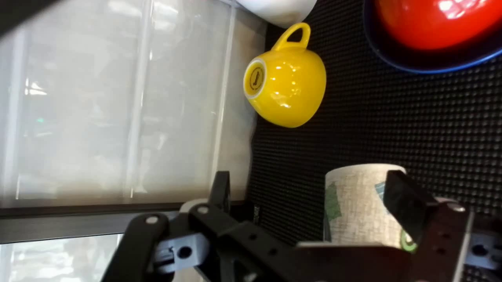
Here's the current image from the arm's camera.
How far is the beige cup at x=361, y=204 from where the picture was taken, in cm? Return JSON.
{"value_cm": 19}
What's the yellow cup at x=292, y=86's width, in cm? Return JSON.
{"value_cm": 9}
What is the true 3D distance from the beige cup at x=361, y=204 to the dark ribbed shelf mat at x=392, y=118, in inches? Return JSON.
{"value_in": 4}
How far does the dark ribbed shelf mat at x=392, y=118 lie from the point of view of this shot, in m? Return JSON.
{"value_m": 0.24}
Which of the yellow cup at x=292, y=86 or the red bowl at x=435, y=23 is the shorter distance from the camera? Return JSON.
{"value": "red bowl"}
